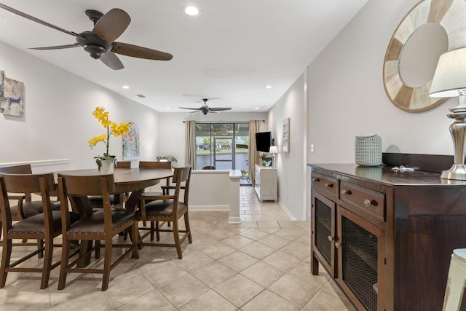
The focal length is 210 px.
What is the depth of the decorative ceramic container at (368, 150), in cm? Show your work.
Edges: (368, 134), (368, 166)
Real size ≈ 22.5 cm
Size in the image = 166 − 134 = 32 px
Depth = focal length × real size ÷ size in the image = 210 × 22.5 ÷ 32 = 147.7 cm
